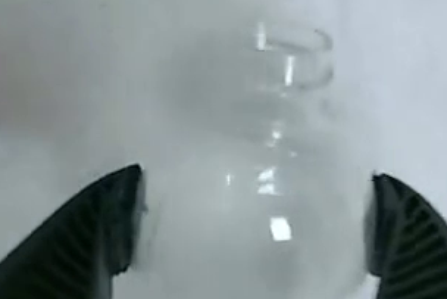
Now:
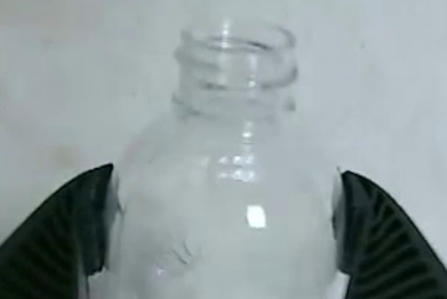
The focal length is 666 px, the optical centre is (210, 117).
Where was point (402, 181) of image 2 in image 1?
out of view
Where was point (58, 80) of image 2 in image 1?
out of view
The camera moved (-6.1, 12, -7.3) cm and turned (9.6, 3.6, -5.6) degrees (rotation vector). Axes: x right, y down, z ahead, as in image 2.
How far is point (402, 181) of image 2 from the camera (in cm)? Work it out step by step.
Match in image 1: out of view, so can't triangulate
Depth by eye ≈ 23.8 cm
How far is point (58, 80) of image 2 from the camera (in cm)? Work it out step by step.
Match in image 1: out of view, so can't triangulate
Depth by eye ≈ 23.1 cm
